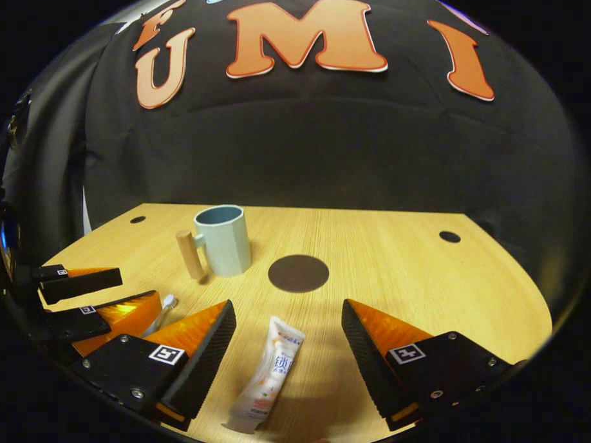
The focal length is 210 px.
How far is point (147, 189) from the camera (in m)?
0.604
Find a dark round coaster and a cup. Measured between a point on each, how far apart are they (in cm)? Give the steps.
Dark round coaster: pixel (297, 273), depth ≈ 27.6 cm
Cup: pixel (223, 258), depth ≈ 25.8 cm
Difference across the image ≈ 10.3 cm
Depth difference = 27.6 - 25.8 = 1.8 cm
Total distance = sqrt(difference across the image^2 + depth difference^2) = sqrt(10.3^2 + 1.8^2) = 10.5 cm
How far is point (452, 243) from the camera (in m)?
0.299
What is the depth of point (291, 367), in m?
0.144
